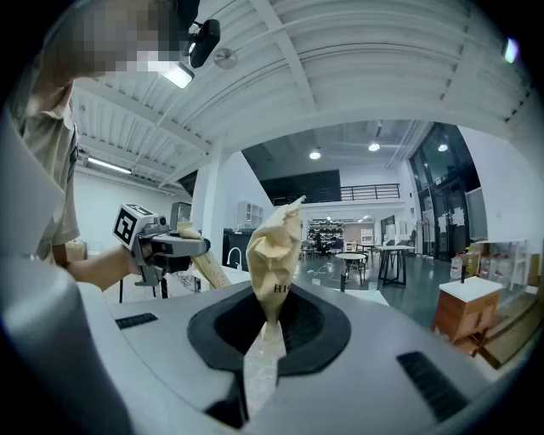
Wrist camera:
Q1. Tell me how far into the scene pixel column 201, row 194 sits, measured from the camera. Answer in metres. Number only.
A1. 2.40

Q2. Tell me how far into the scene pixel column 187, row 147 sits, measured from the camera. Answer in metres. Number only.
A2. 2.07

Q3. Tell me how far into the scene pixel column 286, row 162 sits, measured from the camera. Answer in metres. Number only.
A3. 7.88

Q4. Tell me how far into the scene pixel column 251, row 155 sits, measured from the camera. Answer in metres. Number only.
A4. 7.69

